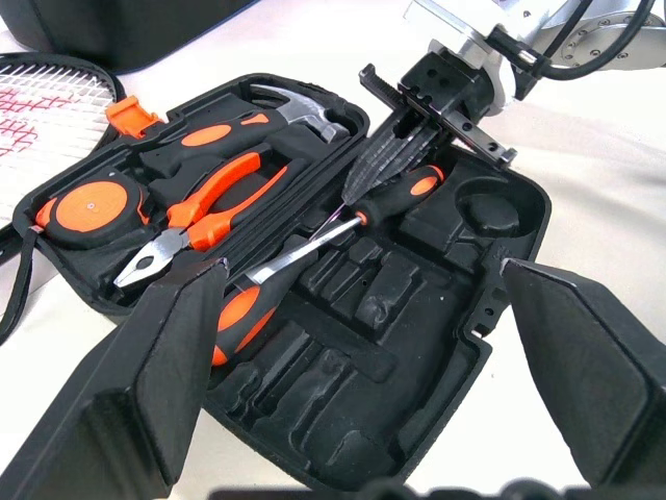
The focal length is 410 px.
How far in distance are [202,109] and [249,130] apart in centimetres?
5.2

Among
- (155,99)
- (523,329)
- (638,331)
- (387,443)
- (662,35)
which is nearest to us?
(638,331)

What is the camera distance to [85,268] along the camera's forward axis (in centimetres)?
22.9

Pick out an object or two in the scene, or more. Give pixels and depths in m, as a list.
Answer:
- screwdrivers (313, 245): 0.242 m
- hammer (298, 107): 0.336 m
- round orange tape measure (93, 206): 0.249 m

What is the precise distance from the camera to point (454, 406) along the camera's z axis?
181 mm

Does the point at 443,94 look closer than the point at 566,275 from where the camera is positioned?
No

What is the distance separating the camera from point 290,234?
0.252m

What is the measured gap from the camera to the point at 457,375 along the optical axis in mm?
195

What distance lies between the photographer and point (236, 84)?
346mm

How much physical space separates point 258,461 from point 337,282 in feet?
0.326

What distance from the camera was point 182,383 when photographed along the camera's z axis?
0.074 metres

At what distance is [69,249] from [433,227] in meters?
0.220

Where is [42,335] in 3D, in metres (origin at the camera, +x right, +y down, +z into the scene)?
(-0.161, 0.047, 0.224)

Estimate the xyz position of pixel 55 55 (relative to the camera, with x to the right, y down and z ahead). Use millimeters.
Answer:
(-269, -191, 392)

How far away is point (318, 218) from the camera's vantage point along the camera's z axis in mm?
259

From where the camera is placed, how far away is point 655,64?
0.805ft

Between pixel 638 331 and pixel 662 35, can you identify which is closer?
pixel 638 331

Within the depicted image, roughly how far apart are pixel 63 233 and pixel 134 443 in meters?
0.219
